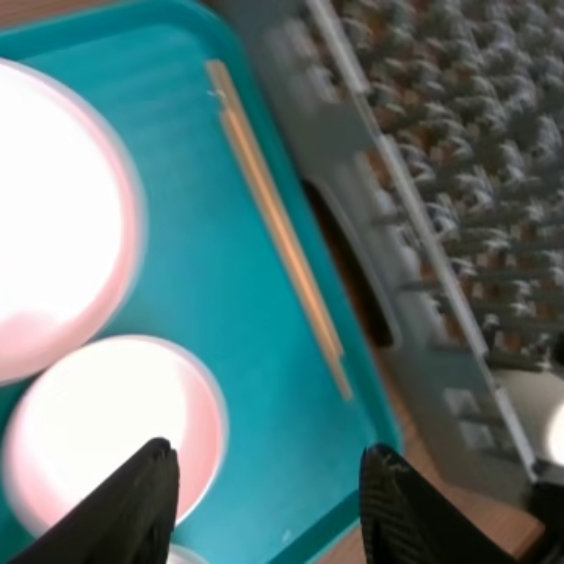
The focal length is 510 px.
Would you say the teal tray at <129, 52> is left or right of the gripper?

left

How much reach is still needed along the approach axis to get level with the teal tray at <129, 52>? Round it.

around 30 cm

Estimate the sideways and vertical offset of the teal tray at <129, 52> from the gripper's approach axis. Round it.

left by 10 cm; up by 6 cm

